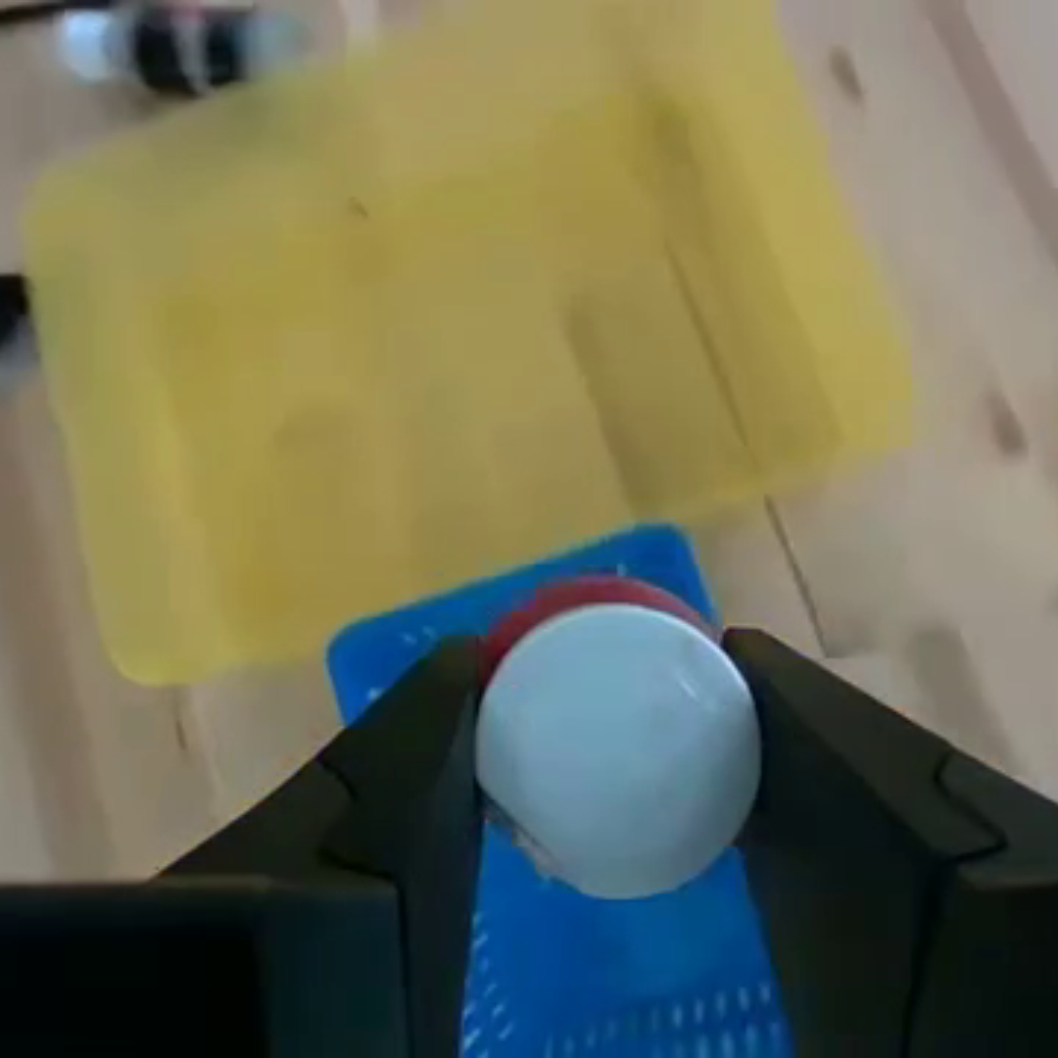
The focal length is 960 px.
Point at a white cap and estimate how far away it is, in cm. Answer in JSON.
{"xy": [615, 718], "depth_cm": 9.0}
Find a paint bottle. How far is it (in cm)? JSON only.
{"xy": [186, 48], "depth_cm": 36.9}
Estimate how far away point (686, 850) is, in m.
0.09
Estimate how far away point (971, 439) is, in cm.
32.2
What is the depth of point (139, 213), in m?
0.36
